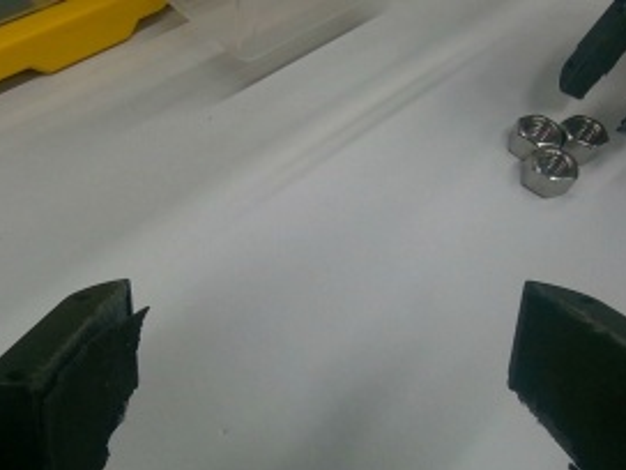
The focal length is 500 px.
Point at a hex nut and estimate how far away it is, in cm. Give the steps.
Location: (588, 137)
Edges: (566, 119), (597, 150)
Size in pixels = √((597 - 566)² + (150 - 119)²) = 44 px
Actual size ≈ 2.1 cm
Distance from the camera = focal length × actual size / size in pixels = 500 × 2.1 / 44 = 23.9 cm
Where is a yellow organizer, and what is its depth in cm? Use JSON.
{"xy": [58, 35], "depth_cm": 25.4}
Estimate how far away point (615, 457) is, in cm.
7.1
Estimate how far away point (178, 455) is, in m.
0.172
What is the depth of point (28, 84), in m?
0.262
